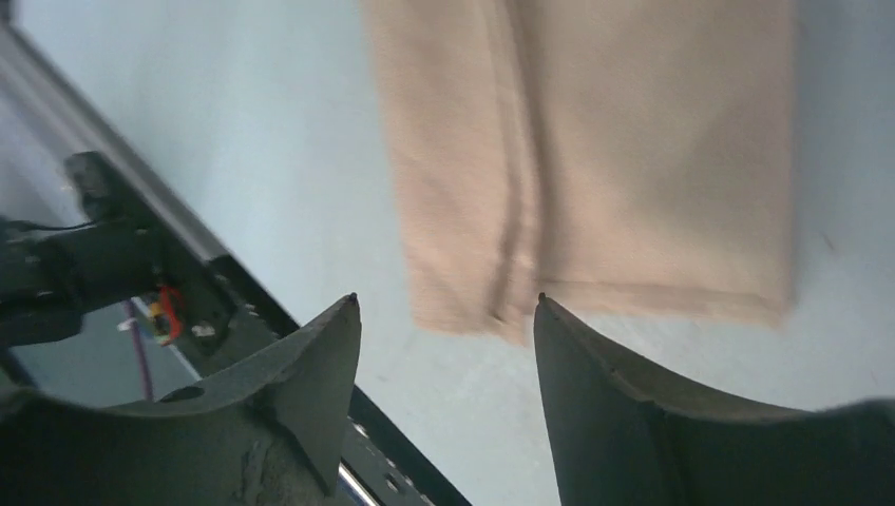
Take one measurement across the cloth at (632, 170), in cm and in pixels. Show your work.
True size: about 16.8 cm
Endpoints: (394, 170), (791, 170)
Apparent size = 791 - 394 = 397 px
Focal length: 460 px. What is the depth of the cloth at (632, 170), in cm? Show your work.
Distance = focal length * true size / apparent size = 460 * 16.8 / 397 = 19.5 cm
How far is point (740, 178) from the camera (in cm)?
16.7
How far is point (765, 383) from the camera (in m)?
0.183
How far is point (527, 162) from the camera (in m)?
0.204
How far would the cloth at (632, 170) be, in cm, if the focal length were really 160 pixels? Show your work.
Distance = focal length * true size / apparent size = 160 * 16.8 / 397 = 6.8 cm
